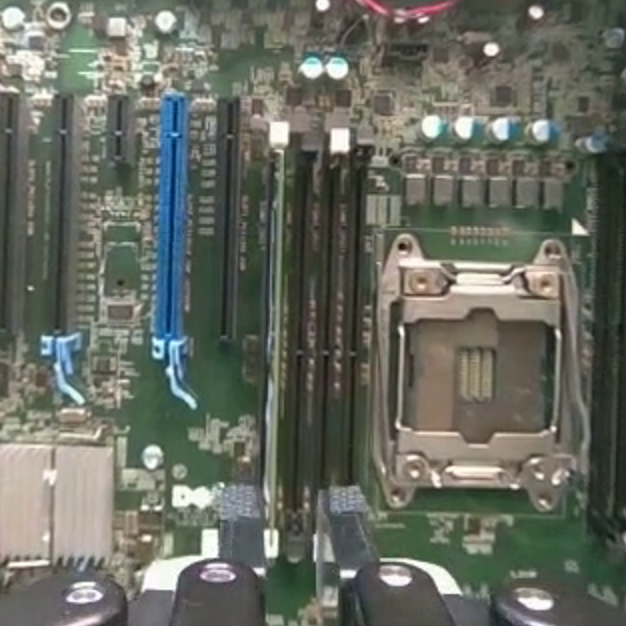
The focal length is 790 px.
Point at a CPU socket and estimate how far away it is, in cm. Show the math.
Pixel: (477, 339)
Endpoints: (476, 487), (482, 263)
Span in the image = sqrt((482 - 476)^2 + (487 - 263)^2) = 224 px
True span: about 8.4 cm
Depth = focal length * true span / span in the image = 790 * 8.4 / 224 = 29.6 cm
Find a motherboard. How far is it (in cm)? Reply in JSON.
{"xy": [273, 239], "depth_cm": 29.6}
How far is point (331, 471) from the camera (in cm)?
29.6
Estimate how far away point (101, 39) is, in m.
0.303
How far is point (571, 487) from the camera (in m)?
0.299
